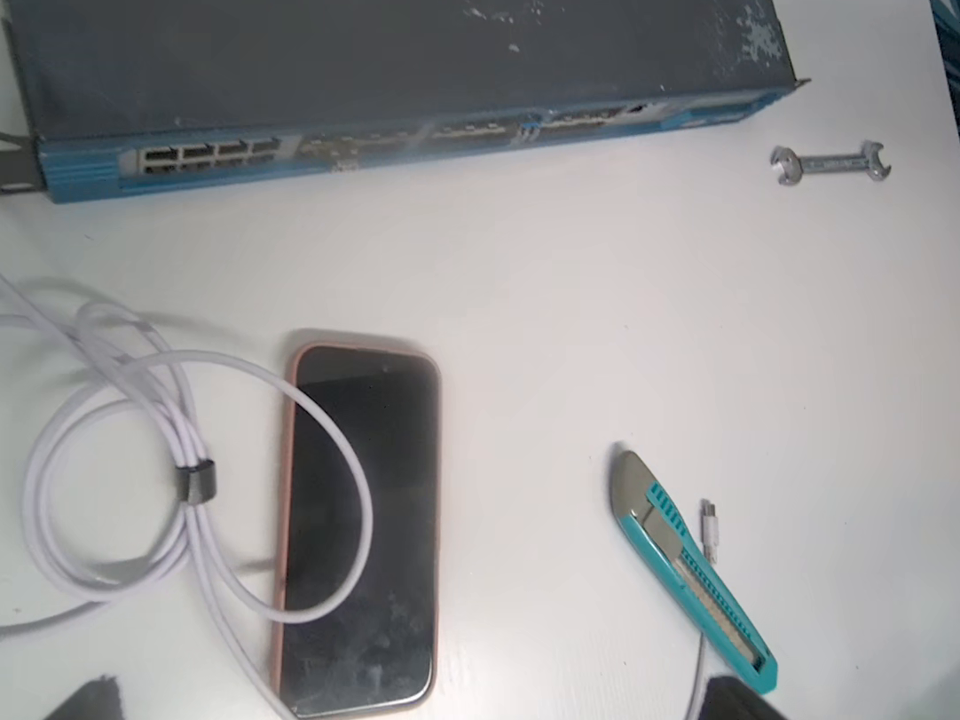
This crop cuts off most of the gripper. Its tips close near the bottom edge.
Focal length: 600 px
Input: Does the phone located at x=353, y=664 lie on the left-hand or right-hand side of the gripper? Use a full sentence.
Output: To reach the phone located at x=353, y=664, the hand has to go left.
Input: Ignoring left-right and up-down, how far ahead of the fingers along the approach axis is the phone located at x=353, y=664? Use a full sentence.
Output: The along-axis distance from the fingertips to the phone located at x=353, y=664 works out to 110 millimeters.
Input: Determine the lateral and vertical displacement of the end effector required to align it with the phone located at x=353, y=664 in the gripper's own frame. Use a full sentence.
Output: It's 24 millimeters left and 134 millimeters down in the gripper's frame.
